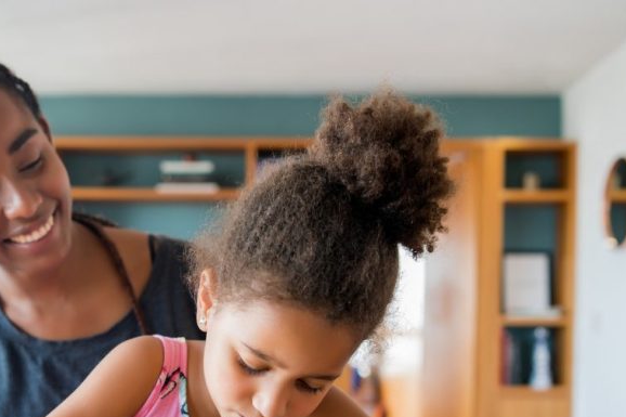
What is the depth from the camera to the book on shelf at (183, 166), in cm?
560.5
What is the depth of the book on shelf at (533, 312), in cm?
553.9
